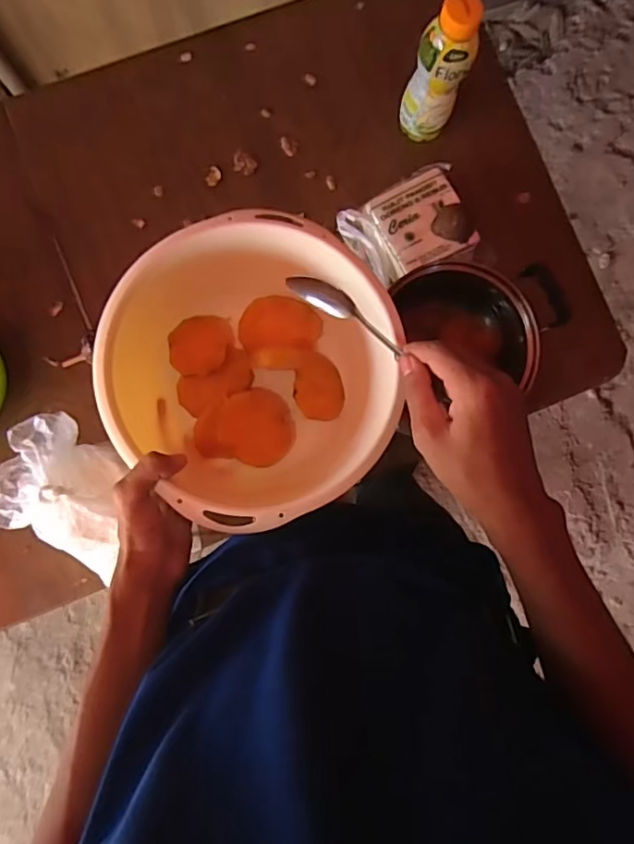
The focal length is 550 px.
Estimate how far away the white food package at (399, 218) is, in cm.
66.4
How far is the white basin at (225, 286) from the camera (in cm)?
49.0
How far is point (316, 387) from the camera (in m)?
0.523
